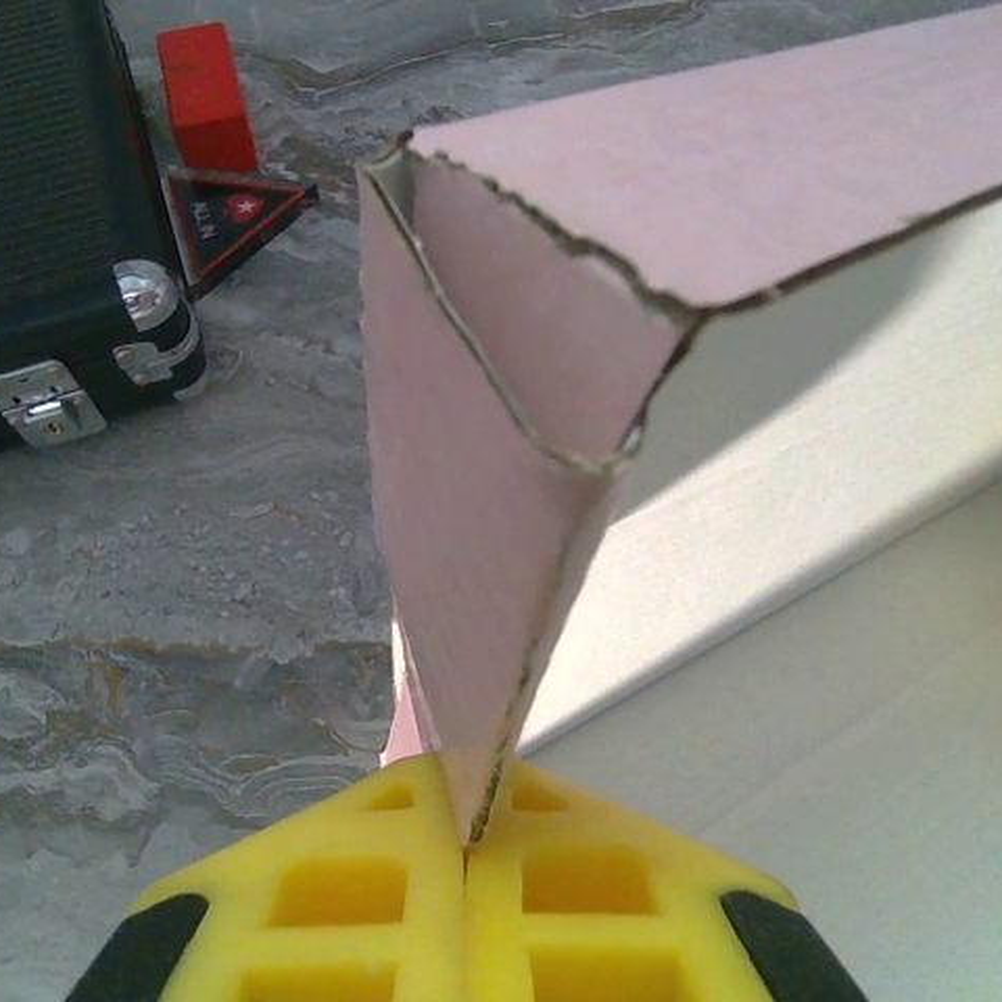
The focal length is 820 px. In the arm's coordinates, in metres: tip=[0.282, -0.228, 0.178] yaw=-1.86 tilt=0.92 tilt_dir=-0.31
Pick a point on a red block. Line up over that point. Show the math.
Red block: at (209, 115)
Where the gripper would land: (460, 810)
Error right in the picture ≈ -0.096 m
Error up in the picture ≈ 0.276 m
Picture right, in the arm's axes = (cos(yaw), sin(yaw)) = (cos(-1.86), sin(-1.86)) = (-0.285, -0.958)
Picture up, in the arm's axes = (-sin(yaw), cos(yaw)) = (0.958, -0.285)
Move = error right × picture right + error up × picture up = -0.096 × (-0.285, -0.958) + 0.276 × (0.958, -0.285) = (0.292, 0.013) m
New position = tip + move = (0.282, -0.228) + (0.292, 0.013) = (0.574, -0.215) m
Distance to move = √(0.292² + 0.013²) = 0.292 m
Lined up already (within 0.02 m)? 0.292 ≥ 0.02, so no
